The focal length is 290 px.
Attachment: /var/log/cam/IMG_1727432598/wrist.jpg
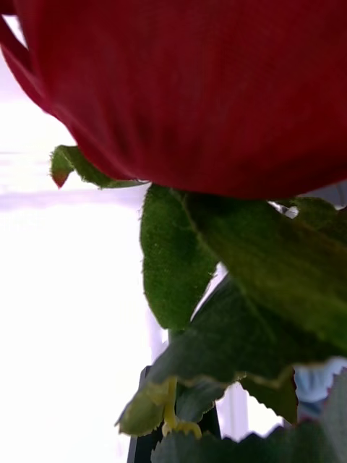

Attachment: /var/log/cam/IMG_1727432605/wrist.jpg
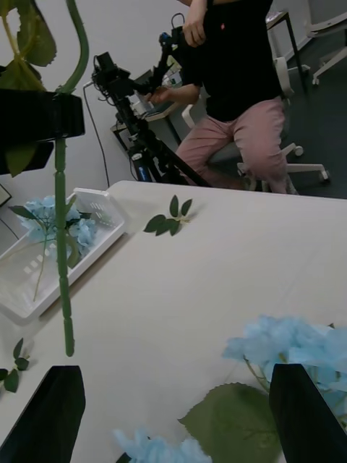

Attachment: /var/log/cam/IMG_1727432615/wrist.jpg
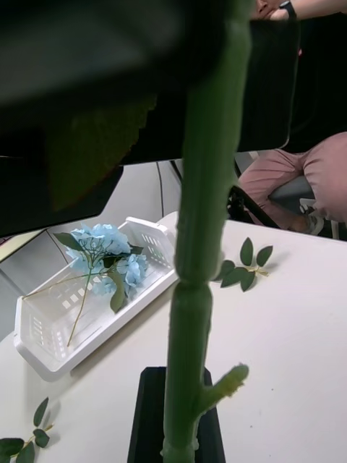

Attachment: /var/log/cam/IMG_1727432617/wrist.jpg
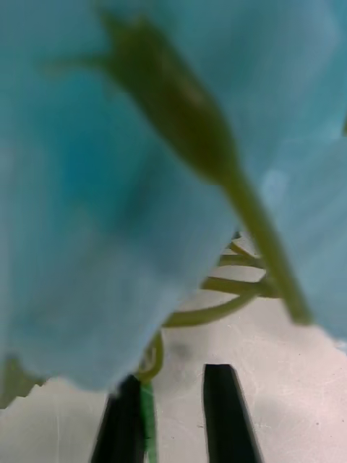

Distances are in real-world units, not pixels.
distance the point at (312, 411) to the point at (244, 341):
5.5 cm
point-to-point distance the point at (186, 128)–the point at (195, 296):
5.5 cm
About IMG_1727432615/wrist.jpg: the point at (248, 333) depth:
42.1 cm
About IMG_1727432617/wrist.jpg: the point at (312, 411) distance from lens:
12.7 cm
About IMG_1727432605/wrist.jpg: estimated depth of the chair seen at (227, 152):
159.4 cm
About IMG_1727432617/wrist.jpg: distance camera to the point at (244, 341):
11.1 cm
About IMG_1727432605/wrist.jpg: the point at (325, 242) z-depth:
42.2 cm
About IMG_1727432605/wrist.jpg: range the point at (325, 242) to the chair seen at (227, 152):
126.4 cm
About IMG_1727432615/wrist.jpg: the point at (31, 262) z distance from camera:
215.3 cm
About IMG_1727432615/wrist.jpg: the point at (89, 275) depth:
71.0 cm
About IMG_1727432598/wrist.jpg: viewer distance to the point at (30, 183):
23.4 cm
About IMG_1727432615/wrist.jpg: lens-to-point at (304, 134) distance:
128.2 cm
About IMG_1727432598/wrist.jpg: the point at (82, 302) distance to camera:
26.1 cm
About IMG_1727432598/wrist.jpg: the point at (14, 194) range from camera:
22.8 cm
